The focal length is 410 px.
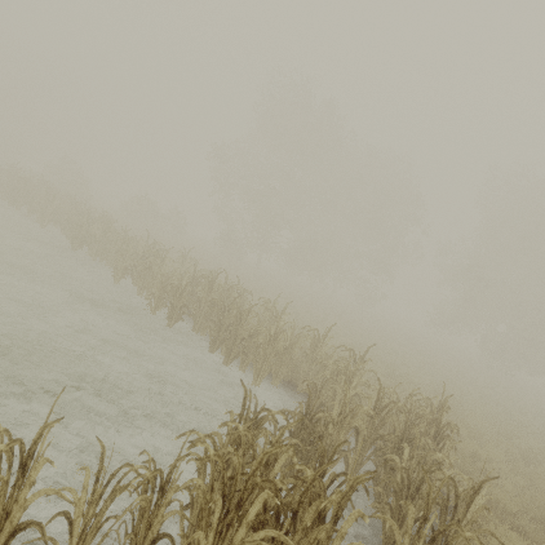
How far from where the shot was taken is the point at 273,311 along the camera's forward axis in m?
12.4

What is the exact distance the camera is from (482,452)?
9.79 meters

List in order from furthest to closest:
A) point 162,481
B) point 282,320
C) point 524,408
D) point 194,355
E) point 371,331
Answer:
point 371,331 → point 524,408 → point 282,320 → point 194,355 → point 162,481

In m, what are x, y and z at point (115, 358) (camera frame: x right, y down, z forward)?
(-3.42, 1.91, 9.43)

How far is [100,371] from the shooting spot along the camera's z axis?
338 inches

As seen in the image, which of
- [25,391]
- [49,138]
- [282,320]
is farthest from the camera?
[49,138]

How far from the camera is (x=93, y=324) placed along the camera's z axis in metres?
10.9

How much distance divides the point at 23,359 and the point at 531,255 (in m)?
33.4

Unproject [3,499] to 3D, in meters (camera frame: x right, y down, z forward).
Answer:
(-1.92, 1.64, 3.11)

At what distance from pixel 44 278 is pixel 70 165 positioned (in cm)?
3173

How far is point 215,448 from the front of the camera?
436 centimetres

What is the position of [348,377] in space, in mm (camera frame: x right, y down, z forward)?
(1654, 2272, 8722)

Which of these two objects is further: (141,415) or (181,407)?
(181,407)

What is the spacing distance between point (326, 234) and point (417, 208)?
919 centimetres

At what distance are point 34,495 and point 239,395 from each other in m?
6.66

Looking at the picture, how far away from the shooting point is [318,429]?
6389 mm

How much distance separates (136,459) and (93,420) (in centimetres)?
114

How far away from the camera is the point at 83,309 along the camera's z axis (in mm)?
11803

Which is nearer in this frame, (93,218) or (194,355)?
(194,355)

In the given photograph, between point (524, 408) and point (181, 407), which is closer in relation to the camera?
point (181, 407)

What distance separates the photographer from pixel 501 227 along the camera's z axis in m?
34.6
